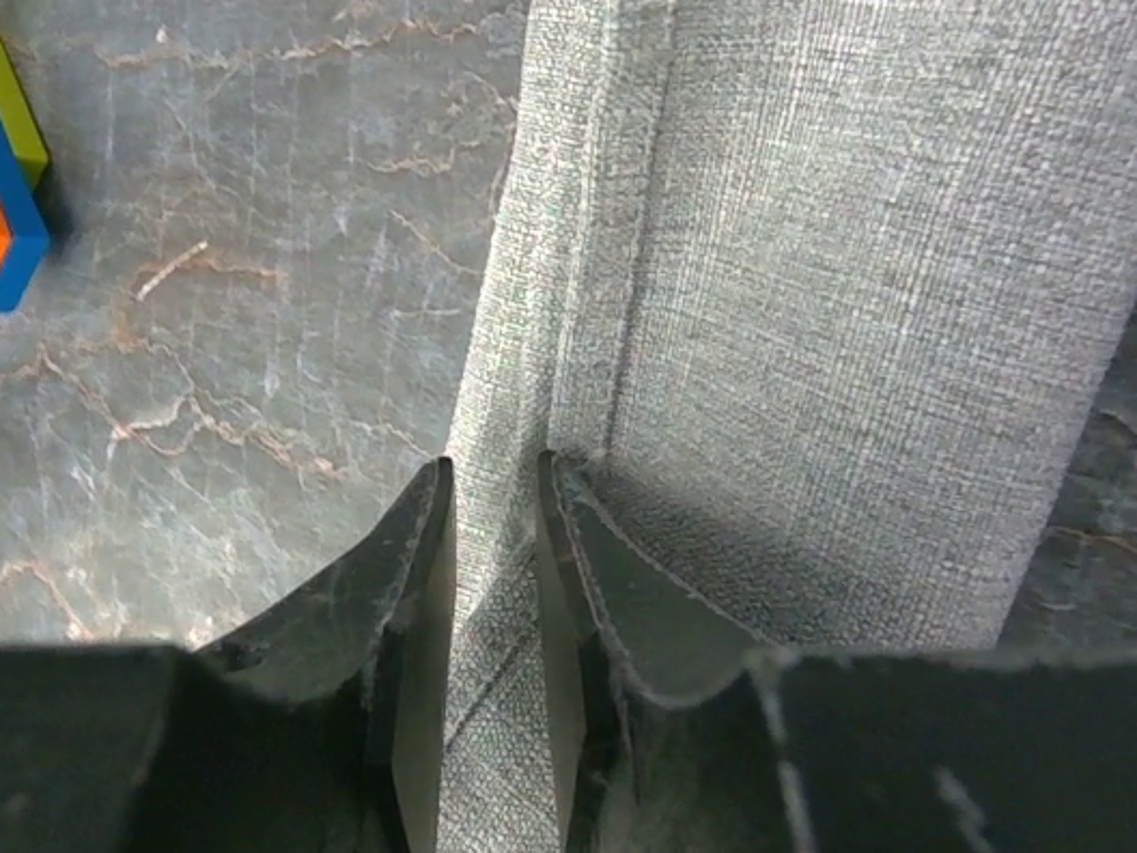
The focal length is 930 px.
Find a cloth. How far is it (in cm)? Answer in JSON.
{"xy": [875, 54], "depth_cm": 11.3}
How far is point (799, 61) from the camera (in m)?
0.119
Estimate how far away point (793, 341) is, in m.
0.124
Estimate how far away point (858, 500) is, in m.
0.120
